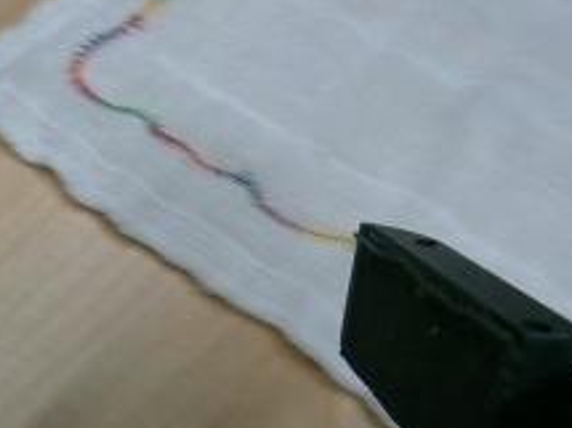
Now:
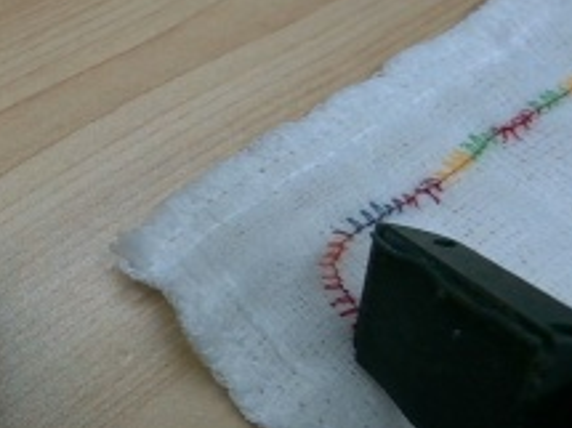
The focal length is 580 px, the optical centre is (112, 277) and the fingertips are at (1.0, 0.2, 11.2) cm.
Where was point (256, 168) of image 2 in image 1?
[27, 28]
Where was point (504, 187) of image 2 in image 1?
[181, 13]
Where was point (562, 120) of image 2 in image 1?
out of view
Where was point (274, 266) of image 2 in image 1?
[38, 78]
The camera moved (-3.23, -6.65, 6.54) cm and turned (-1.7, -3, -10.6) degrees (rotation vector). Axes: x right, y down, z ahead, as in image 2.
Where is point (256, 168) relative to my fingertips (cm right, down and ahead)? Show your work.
Match in image 1: (27, 28)
Lens distortion: small
Corrected for the turn = (27, 28) rotated by (1.7, 3, 10.6) degrees = (106, 0)
Disparity in y = 0 - 168 = -168 px
Pixels from centre = 0 - 277 = -277 px
Depth = (focal length * move down - pixels from centre * move ahead) / disparity = (580 * (-6.65) - (-277) * 6.54) / (-168) = (-3857 - (-1811.58)) / (-168) = -2045.42 / (-168) = 12.2 cm
Right of the camera = (x - centre x) * depth / focal length = (256 - 112) * 12.2 / 580 = 3.0 cm
Down from the camera = (y - centre y) * depth / focal length = (168 - 277) * 12.2 / 580 = -2.3 cm
From the fingertips = (right, down, depth) - fingertips = (3.0, -2.3, 12.2) - (1.0, 0.2, 11.2) = (2.0, -2.5, 1.0) cm
Would the fingertips close on that exact spot? no
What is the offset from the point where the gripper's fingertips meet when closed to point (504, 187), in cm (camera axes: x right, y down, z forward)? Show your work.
Match in image 1: (181, 13)
Lens distortion: small
Corrected for the turn = (181, 13) rotated by (1.7, 3, 10.6) degrees = (263, 10)
Disparity in x = 263 - 504 = -241 px
Pixels from centre = 263 - 112 = 151 px
Depth = (focal length * move right - pixels from centre * move ahead) / disparity = (580 * (-3.23) - 151 * 6.54) / (-241) = (-1873.4 - 987.54) / (-241) = -2860.94 / (-241) = 11.9 cm
Right of the camera = (x - centre x) * depth / focal length = (504 - 112) * 11.9 / 580 = 8.0 cm
Down from the camera = (y - centre y) * depth / focal length = (187 - 277) * 11.9 / 580 = -1.8 cm
From the fingertips = (right, down, depth) - fingertips = (8.0, -1.8, 11.9) - (1.0, 0.2, 11.2) = (7.0, -2.0, 0.7) cm
Would the fingertips close on that exact spot? no
